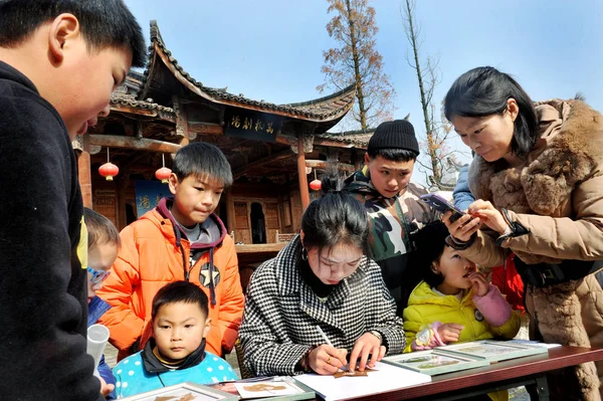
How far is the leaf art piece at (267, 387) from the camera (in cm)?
150.3
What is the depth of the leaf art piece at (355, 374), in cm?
164.4
